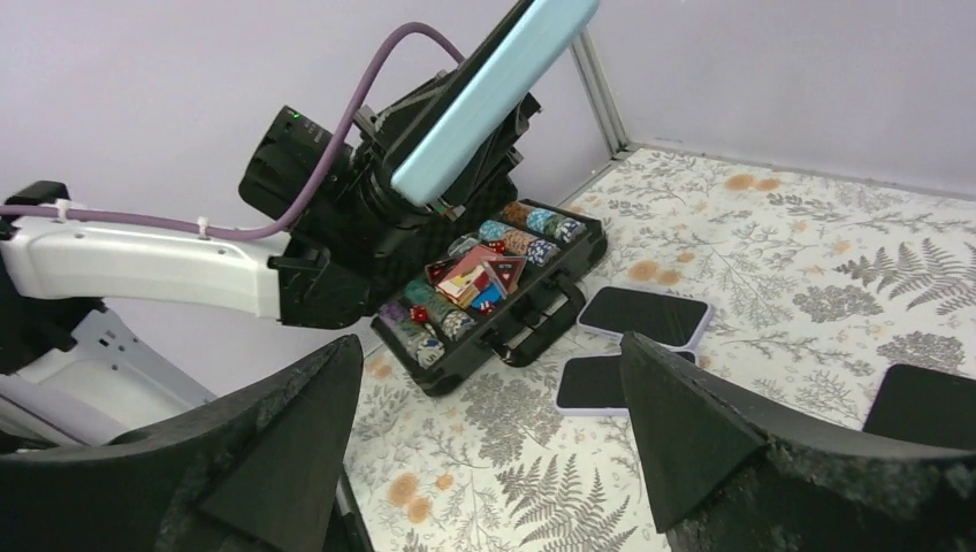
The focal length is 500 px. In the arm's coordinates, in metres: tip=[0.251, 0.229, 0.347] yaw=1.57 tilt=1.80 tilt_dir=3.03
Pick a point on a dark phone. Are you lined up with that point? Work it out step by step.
Dark phone: pixel (591, 388)
Spot straight below the gripper: below the image
Gap right in the image ≈ -0.045 m
Gap up in the image ≈ 0.262 m
Image right, in the arm's axes = (cos(yaw), sin(yaw)) = (cos(1.57), sin(1.57)) = (0.001, 1.000)
Image up, in the arm's axes = (-sin(yaw), cos(yaw)) = (-1.000, 0.001)
Move = gap right × image right + gap up × image up = -0.045 × (0.001, 1.000) + 0.262 × (-1.000, 0.001) = (-0.262, -0.045) m
Goal = tip + move = (0.251, 0.229) + (-0.262, -0.045) = (-0.011, 0.184) m
Length of the move = √((-0.262)² + (-0.045)²) = 0.266 m
Lined up (within 0.02 m)? 0.266 ≥ 0.02, so no
